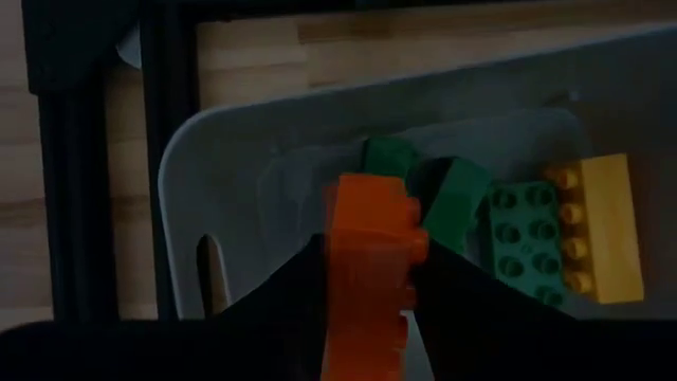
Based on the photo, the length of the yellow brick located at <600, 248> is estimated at 6.3 centimeters.
